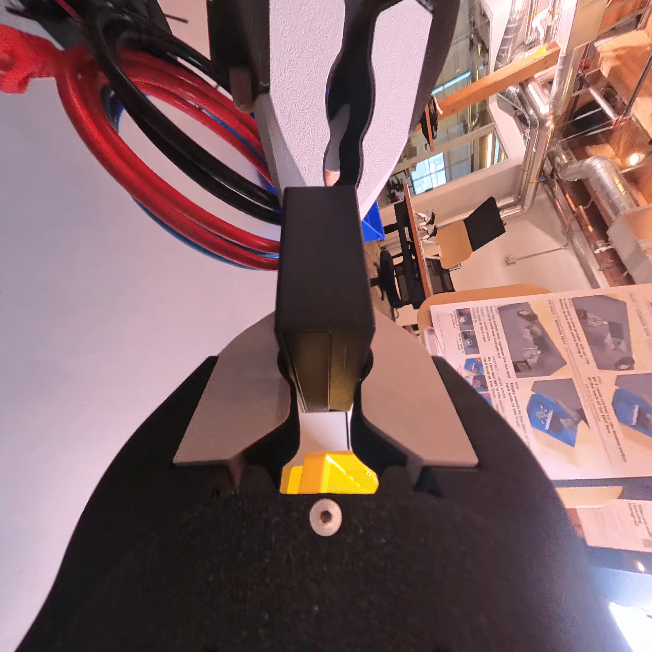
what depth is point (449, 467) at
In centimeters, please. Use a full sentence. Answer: The camera is separated from point (449, 467) by 6.2 cm.
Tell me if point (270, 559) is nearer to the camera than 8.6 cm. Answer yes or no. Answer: Yes.
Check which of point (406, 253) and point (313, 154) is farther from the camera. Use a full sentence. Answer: Of point (406, 253) and point (313, 154), the camera is farther from point (406, 253).
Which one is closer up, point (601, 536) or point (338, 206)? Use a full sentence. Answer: Of point (601, 536) and point (338, 206), the one in front from the camera's view is point (338, 206).
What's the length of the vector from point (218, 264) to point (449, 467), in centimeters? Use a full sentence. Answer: In the real scene, point (218, 264) and point (449, 467) are separated by 25.9 cm, point to point.
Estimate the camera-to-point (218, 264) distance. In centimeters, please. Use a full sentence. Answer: The distance from the camera to point (218, 264) is 26.5 cm.
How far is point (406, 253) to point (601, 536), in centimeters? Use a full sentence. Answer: As the crow flies, point (406, 253) to point (601, 536) is 231.0 cm.
